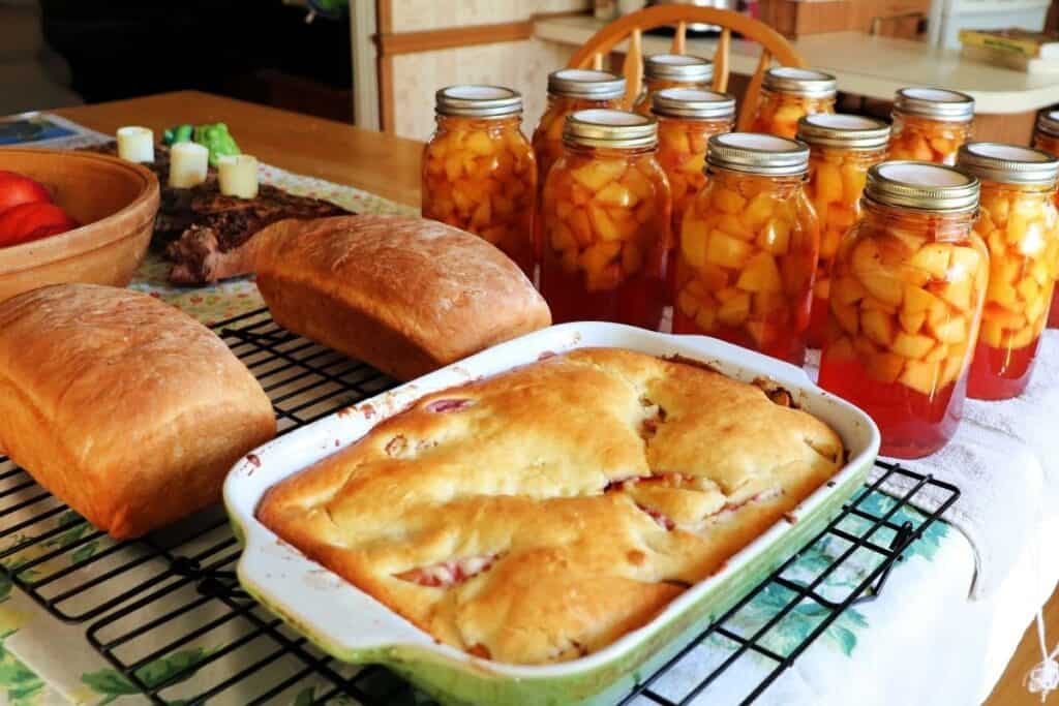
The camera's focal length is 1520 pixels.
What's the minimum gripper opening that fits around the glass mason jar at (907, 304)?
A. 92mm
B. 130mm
A
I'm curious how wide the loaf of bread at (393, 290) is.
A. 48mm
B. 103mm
B
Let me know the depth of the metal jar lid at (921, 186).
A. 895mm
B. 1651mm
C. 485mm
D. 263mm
A
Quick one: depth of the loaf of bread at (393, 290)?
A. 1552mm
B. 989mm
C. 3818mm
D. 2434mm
B
